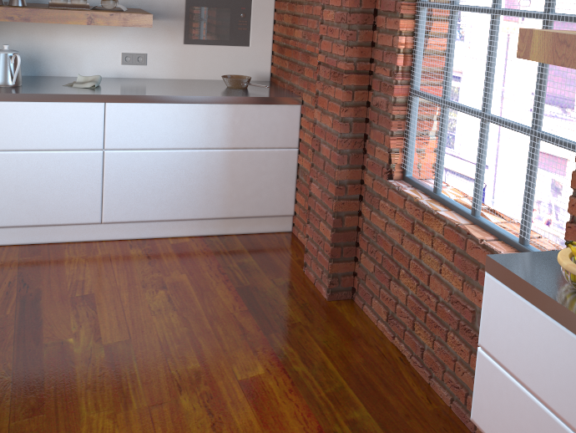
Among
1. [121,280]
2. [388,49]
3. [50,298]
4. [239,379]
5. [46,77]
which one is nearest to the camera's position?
[239,379]

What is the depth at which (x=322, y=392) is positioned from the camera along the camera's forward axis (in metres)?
3.00

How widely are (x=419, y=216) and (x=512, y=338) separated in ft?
3.94

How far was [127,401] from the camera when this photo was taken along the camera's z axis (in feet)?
9.42

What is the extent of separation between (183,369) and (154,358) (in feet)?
0.49

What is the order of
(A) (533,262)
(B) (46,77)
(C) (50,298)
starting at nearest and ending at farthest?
(A) (533,262), (C) (50,298), (B) (46,77)

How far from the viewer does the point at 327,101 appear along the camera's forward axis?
367cm

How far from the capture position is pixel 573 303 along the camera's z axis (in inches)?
68.2

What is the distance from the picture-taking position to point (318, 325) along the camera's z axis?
11.6ft

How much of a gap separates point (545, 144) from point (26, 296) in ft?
16.7

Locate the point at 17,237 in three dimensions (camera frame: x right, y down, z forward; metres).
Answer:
(-1.52, 0.11, 4.25)

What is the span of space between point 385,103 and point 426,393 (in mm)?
1237

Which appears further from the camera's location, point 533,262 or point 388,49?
point 388,49

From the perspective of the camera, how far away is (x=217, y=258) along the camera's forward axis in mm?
4249

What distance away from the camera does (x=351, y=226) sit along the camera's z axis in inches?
147

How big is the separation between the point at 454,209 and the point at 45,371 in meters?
1.72

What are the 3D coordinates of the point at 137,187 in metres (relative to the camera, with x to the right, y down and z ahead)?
(-0.88, -0.17, 4.34)

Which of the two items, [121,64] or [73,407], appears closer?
[73,407]

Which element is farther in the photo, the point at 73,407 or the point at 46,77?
the point at 46,77

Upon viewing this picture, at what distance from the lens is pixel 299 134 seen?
179 inches

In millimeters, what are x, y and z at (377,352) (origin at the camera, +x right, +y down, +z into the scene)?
(390, 576, 3330)

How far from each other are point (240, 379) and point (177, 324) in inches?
20.9

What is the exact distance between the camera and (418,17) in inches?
124
